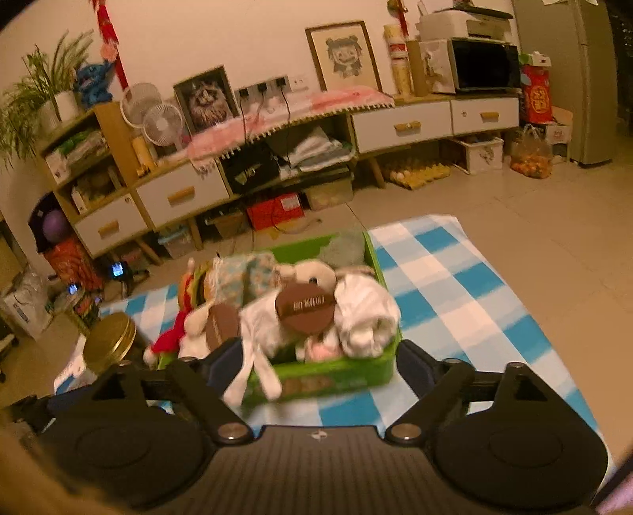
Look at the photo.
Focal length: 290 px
### What distance is point [306, 48] from the camera at?
Approximately 103.9 centimetres.

### Tell me the distance from the camera to the bin at [340, 372].
Approximately 24.2 centimetres.

### Of the two, point [294, 196] and point [200, 306], which one is farther back?
Point [294, 196].

### Range to point [261, 173]?
Approximately 106.2 centimetres.

### Could you figure out which of point [502, 118] and point [495, 265] is farther away?
Point [502, 118].

